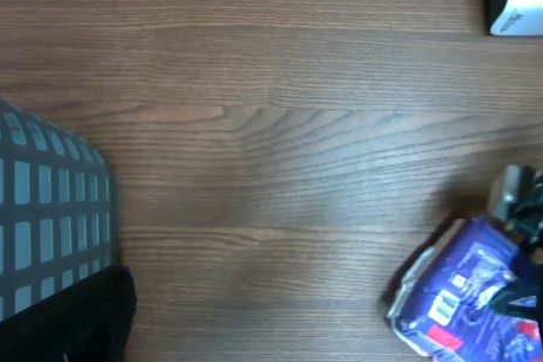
- TCP correction for the purple packet: 10 centimetres to the right and 20 centimetres down
- the grey basket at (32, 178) observed depth: 23 centimetres
- the grey basket L/R of the gripper: Left
- remaining gripper advance to the purple packet: 16 centimetres
